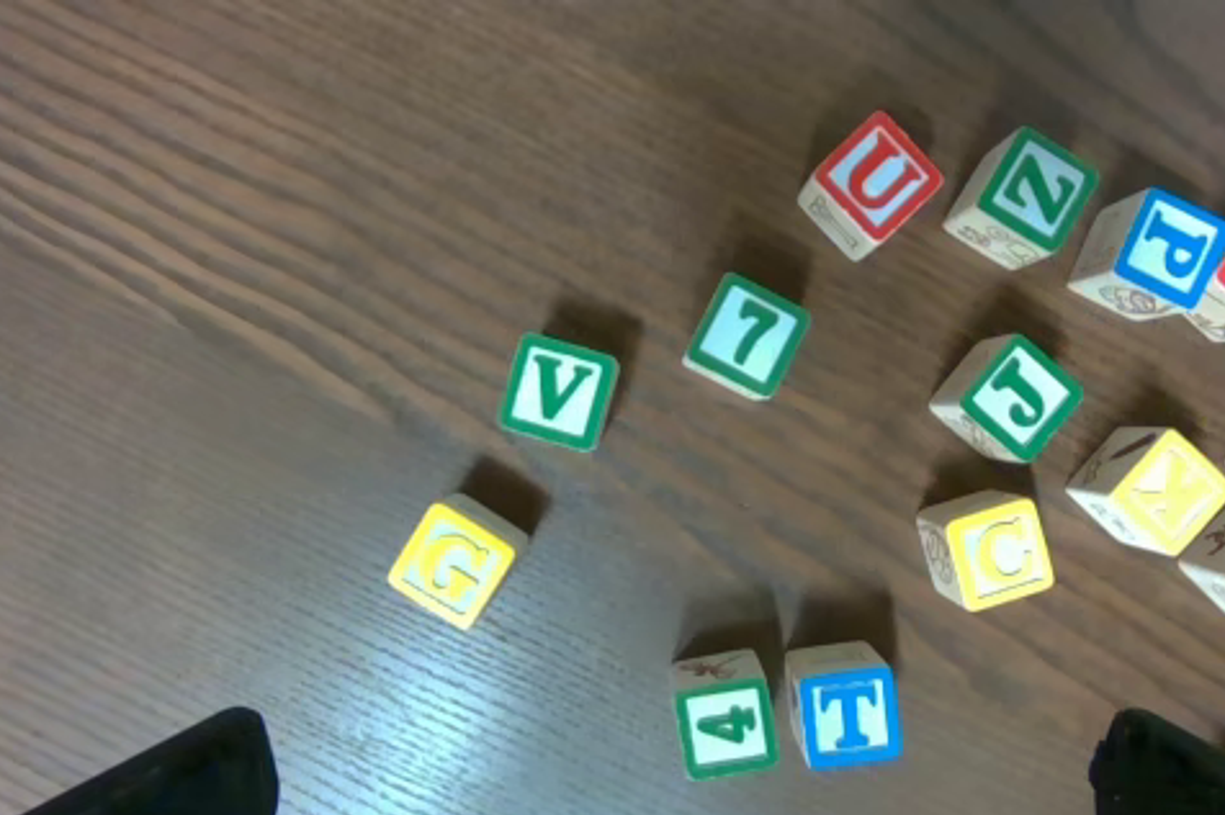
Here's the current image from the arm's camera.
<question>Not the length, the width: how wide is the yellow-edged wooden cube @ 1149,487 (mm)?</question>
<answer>40mm.</answer>
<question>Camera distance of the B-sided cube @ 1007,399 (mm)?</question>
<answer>260mm.</answer>
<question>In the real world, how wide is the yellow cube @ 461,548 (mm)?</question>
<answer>30mm.</answer>
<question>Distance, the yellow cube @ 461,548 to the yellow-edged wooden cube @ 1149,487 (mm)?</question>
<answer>216mm.</answer>
